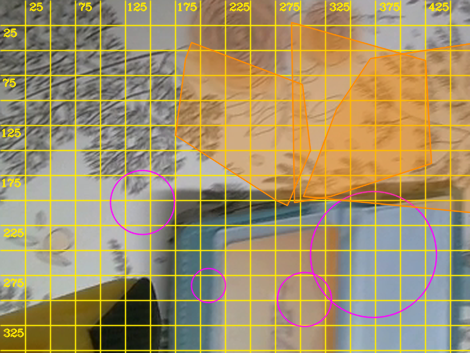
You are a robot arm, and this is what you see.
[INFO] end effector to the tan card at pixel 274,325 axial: 3 inches.
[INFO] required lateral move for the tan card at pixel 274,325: Left.
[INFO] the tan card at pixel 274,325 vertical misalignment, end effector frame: Down by 3 inches.
